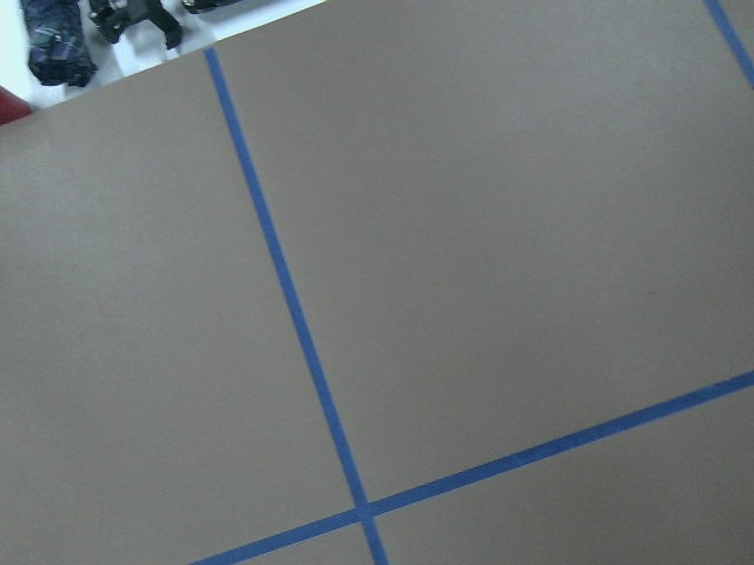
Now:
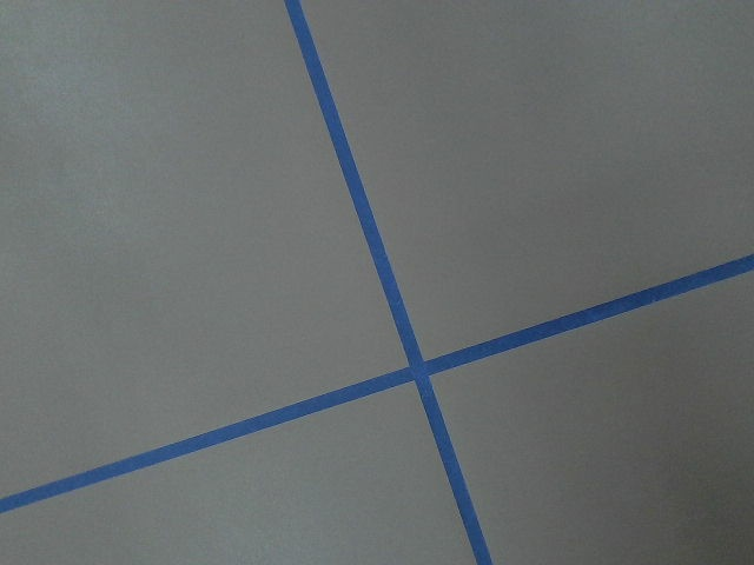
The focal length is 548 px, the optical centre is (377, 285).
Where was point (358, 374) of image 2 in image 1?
[308, 516]
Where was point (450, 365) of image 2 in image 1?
[392, 507]
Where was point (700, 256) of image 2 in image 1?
[609, 405]
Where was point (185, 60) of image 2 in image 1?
[165, 235]
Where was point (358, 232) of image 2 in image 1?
[309, 383]
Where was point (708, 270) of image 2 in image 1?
[618, 418]
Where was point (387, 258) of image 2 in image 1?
[334, 407]
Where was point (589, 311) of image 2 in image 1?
[515, 455]
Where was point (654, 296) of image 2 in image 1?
[572, 441]
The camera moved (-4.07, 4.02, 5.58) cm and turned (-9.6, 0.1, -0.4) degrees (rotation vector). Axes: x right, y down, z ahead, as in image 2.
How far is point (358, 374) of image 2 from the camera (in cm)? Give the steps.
Match in image 1: (308, 516)
Lens distortion: small
Corrected for the turn = (308, 516) rotated by (9.6, -0.1, 0.4) degrees = (310, 414)
Shift in x = 310 - 358 = -48 px
Pixels from centre = 310 - 377 = -67 px
Depth = (focal length · move right - pixels from centre · move ahead) / shift = (548 · (-4.07) - (-67) · 5.58) / (-48) = (-2230.36 - (-373.86)) / (-48) = -1856.5 / (-48) = 38.7 cm
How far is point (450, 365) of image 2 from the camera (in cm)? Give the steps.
Match in image 1: (392, 507)
Lens distortion: small
Corrected for the turn = (392, 507) rotated by (9.6, -0.1, 0.4) degrees = (389, 406)
Shift in x = 389 - 450 = -61 px
Pixels from centre = 389 - 377 = 12 px
Depth = (focal length · move right - pixels from centre · move ahead) / shift = (548 · (-4.07) - 12 · 5.58) / (-61) = (-2230.36 - 66.96) / (-61) = -2297.32 / (-61) = 37.7 cm
